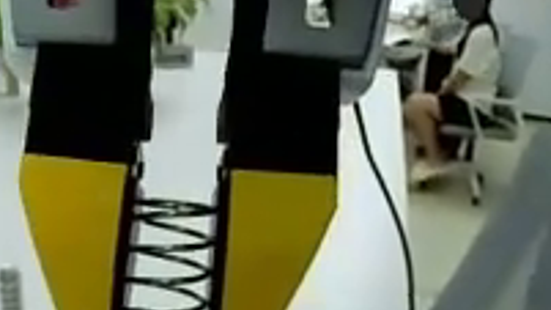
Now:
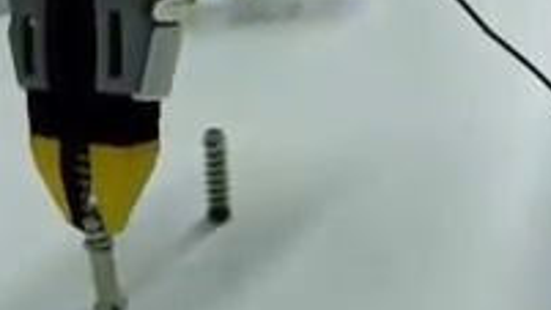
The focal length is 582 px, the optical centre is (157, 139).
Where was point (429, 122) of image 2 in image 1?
hidden
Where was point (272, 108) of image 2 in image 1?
hidden
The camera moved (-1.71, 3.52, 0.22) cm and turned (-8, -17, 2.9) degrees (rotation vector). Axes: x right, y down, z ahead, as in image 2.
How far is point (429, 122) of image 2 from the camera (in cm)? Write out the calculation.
Match in image 1: hidden, so can't triangulate
Estimated depth ≈ 46.6 cm
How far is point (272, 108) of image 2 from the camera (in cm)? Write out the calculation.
Match in image 1: hidden, so can't triangulate
Estimated depth ≈ 54.0 cm
